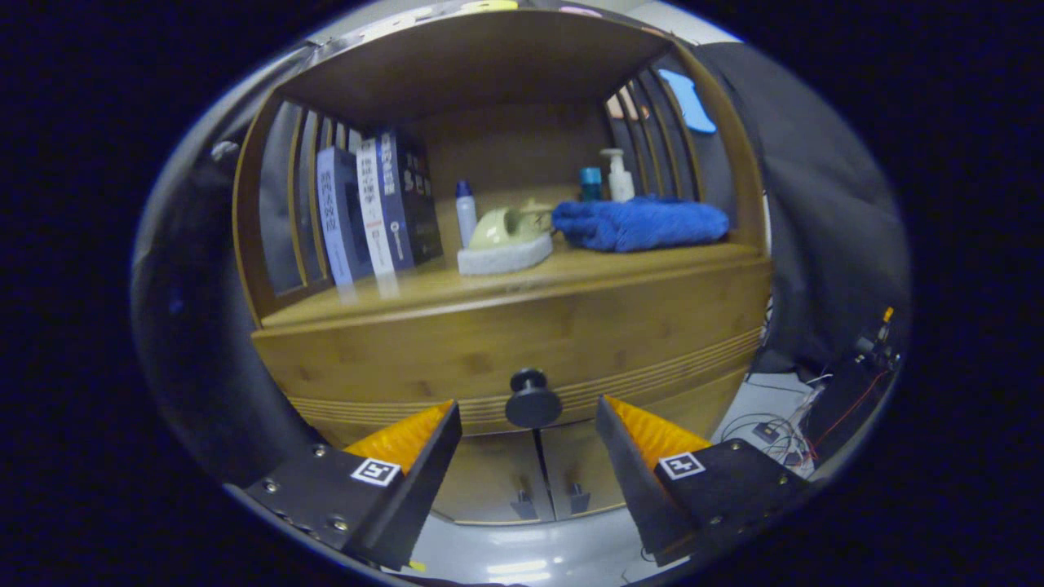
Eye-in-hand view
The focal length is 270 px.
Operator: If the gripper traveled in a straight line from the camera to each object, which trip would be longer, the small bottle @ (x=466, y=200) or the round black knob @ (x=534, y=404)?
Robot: The small bottle.
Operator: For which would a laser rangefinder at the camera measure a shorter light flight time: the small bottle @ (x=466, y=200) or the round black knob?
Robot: The round black knob.
